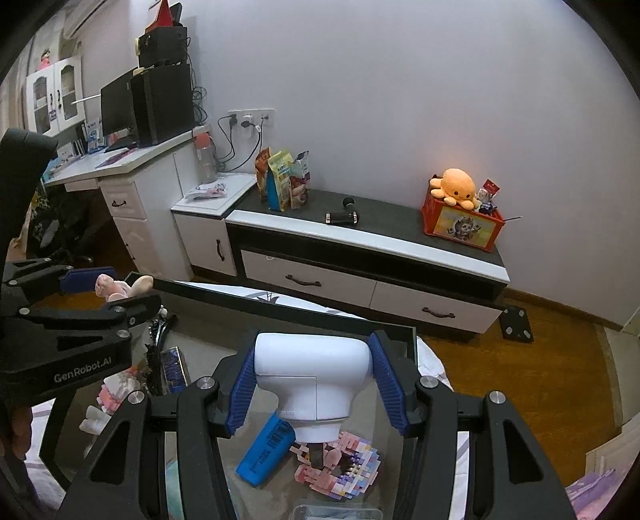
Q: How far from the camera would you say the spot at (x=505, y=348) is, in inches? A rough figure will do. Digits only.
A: 37
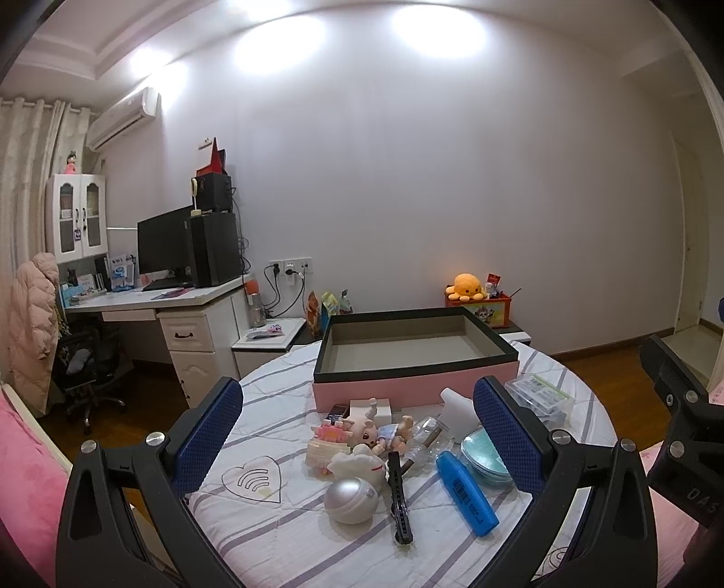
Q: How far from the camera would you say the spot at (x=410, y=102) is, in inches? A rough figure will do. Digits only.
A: 50
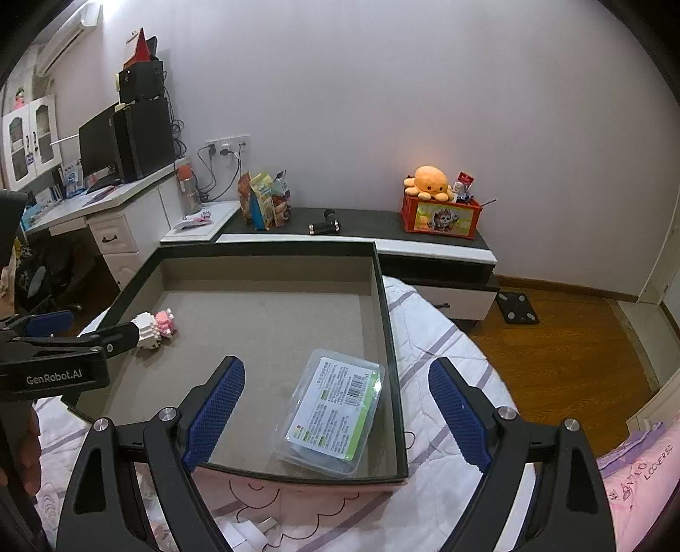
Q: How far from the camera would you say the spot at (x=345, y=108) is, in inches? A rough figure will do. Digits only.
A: 36
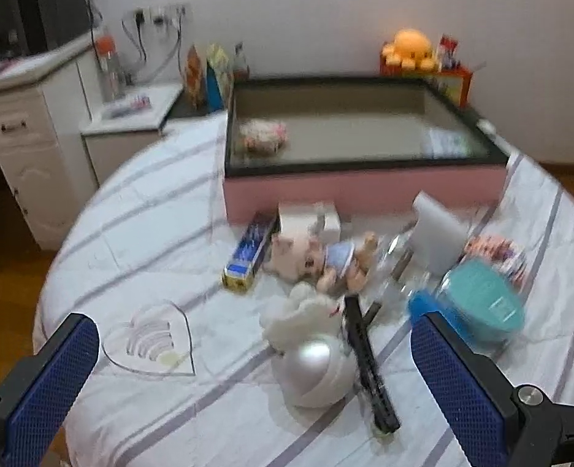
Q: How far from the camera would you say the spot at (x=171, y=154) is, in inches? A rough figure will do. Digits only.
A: 17
